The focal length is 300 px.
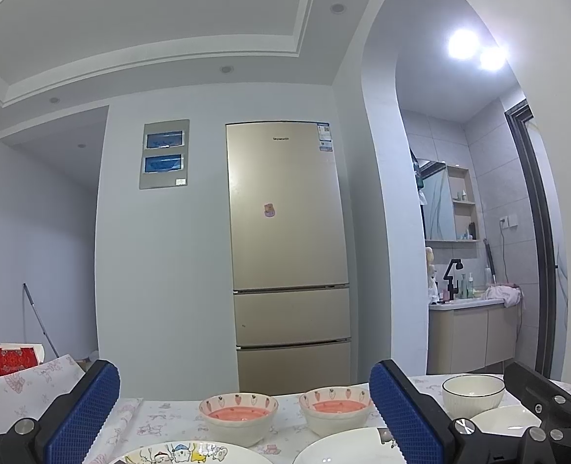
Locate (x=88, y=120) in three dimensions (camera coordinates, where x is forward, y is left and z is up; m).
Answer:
(1.975, 1.561, 0.991)

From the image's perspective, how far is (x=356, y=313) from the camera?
182.6cm

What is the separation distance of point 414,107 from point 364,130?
904mm

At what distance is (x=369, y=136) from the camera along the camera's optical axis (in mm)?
1611

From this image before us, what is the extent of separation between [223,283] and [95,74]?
1722mm

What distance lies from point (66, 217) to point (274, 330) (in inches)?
123.26

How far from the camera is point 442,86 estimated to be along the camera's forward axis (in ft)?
6.098

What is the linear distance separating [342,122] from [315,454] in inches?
81.13

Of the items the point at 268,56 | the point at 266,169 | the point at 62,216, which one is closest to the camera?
the point at 266,169

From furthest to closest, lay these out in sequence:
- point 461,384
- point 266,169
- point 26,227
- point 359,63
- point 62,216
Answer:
point 62,216
point 26,227
point 359,63
point 266,169
point 461,384

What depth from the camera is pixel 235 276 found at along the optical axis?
1262 mm

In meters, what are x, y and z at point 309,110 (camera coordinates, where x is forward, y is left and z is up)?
(2.065, -0.194, 0.884)

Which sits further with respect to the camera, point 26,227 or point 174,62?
point 26,227

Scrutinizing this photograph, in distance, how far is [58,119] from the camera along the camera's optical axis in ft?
5.983

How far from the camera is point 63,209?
288.1 centimetres

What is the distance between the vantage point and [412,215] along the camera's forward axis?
151.7cm

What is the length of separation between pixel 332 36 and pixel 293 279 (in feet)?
4.963

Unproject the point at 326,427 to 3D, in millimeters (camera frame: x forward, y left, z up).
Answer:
(349, -66, -265)

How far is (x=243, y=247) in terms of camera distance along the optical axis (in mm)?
1290

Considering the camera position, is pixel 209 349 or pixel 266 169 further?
pixel 209 349

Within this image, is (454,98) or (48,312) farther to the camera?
(48,312)

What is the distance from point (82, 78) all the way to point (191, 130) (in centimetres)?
93.9

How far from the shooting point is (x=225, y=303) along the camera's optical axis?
5.626 feet
